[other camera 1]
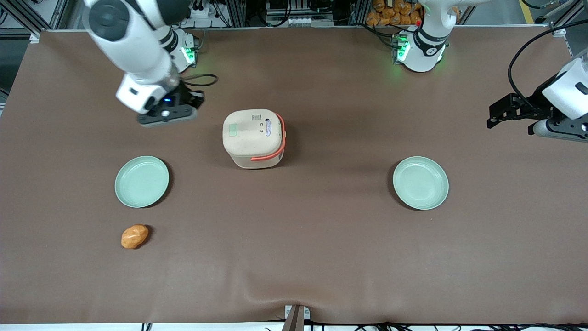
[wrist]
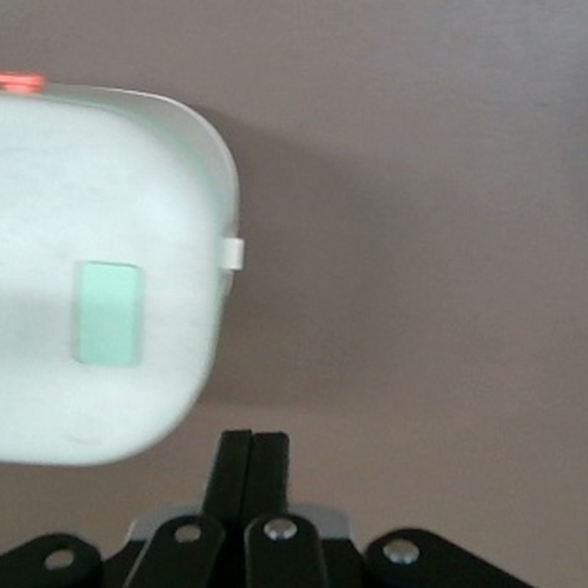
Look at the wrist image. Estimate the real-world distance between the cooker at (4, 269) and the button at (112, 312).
approx 4.5 cm

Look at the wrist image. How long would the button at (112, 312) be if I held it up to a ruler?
Somewhere around 4.3 cm.

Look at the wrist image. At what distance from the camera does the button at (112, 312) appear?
Maybe 29.1 cm.

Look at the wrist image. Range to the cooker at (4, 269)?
28.6 cm, roughly.

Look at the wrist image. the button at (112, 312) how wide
About 2.6 cm, judging by the image.

